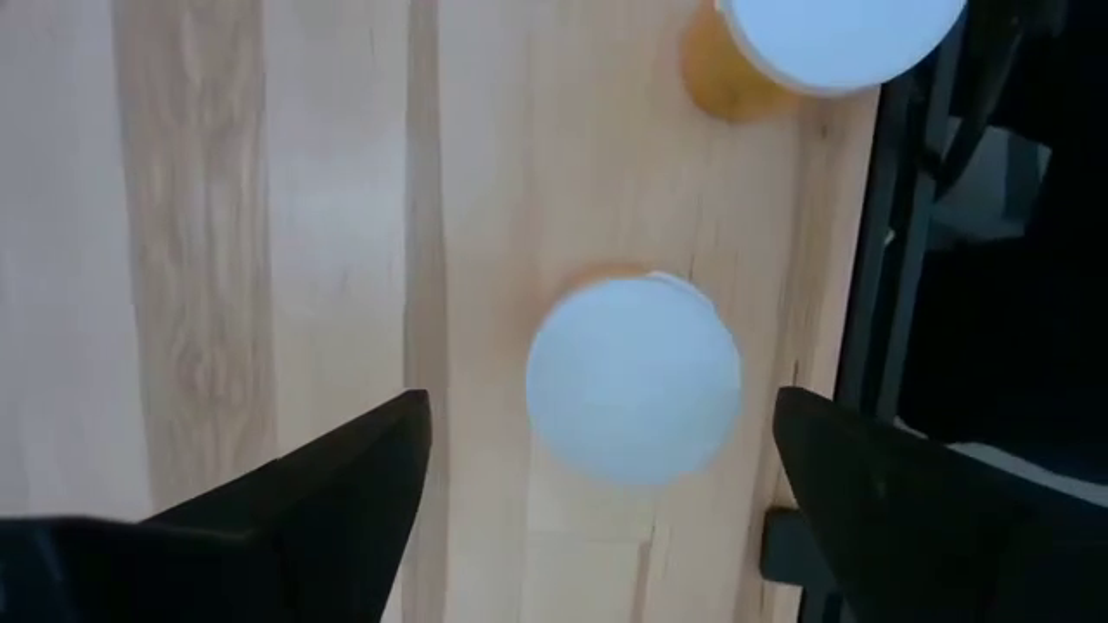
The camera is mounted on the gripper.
I want to know how far the white-capped pill bottle is from the camera. 11.2 centimetres.
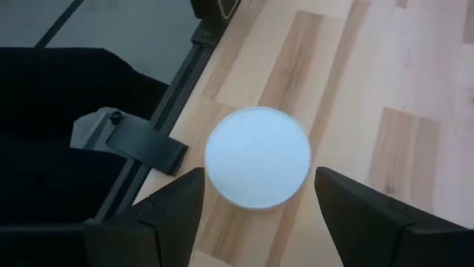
I want to know how far the white cap is from the camera. 10.6 centimetres.
